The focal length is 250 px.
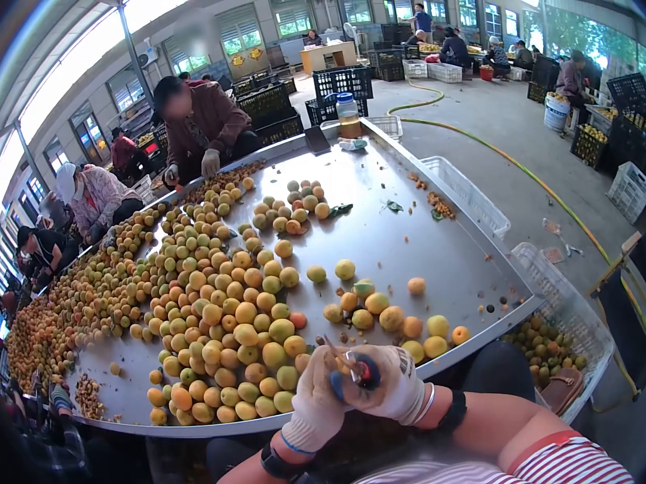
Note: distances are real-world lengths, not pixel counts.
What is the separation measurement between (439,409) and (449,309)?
0.254 m

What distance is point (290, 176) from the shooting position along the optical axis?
890 millimetres

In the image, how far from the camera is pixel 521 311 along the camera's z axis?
0.332 metres

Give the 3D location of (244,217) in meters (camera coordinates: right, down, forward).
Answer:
(-0.266, -0.082, 0.806)

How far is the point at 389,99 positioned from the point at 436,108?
0.554m

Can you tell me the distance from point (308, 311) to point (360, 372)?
0.316 meters

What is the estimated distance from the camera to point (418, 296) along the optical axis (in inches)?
19.31

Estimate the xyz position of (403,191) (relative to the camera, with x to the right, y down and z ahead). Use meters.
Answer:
(0.240, -0.153, 0.702)

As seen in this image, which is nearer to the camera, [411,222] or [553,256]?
[411,222]

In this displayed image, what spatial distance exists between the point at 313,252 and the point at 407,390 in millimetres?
456

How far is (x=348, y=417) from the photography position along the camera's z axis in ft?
1.616

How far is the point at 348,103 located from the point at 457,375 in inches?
38.59

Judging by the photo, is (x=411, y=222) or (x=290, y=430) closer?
(x=290, y=430)

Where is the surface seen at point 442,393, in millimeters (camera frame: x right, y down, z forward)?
(151, 197, 248)

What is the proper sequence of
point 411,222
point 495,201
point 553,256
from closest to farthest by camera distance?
1. point 411,222
2. point 553,256
3. point 495,201

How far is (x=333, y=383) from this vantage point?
23.7 cm

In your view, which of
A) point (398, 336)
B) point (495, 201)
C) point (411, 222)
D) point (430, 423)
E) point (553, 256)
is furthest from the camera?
point (495, 201)

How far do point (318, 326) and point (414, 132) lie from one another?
5.406 feet

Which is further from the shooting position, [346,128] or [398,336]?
[346,128]

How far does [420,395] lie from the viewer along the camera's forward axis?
24.6cm

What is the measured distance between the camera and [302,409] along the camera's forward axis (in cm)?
23.5

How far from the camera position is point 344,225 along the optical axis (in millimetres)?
682

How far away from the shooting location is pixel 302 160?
0.974 meters
